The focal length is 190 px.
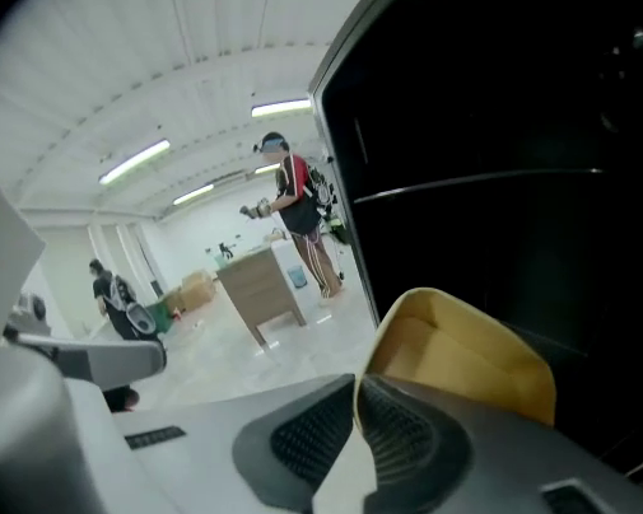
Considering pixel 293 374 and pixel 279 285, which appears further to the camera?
pixel 279 285

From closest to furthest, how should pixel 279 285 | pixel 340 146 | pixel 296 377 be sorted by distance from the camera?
pixel 340 146 → pixel 296 377 → pixel 279 285

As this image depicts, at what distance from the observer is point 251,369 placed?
52.19 inches

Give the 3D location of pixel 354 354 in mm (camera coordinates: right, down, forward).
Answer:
(196, 620, 1116)

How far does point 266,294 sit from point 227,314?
1620 mm

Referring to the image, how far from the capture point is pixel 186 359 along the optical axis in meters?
1.847

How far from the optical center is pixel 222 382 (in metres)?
1.295

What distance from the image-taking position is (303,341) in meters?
1.433

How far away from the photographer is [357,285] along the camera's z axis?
6.674ft

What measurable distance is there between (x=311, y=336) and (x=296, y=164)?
4.603 ft

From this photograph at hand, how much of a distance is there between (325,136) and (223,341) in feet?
7.502

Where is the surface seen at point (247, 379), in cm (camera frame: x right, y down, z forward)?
(-57.0, 86.9, 123.0)

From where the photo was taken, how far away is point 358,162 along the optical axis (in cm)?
24.2

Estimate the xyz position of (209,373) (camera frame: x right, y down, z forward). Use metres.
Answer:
(-1.039, 0.991, 1.465)

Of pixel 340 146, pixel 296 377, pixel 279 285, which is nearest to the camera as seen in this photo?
pixel 340 146

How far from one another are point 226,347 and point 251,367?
24.14 inches

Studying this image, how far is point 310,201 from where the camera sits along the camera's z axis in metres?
1.648

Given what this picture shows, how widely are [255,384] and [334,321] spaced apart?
77.6cm

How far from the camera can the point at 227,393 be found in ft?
3.793

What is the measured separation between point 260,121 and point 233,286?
11.149ft

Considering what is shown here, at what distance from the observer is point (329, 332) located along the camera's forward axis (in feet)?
4.684

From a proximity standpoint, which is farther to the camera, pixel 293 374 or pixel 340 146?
pixel 293 374
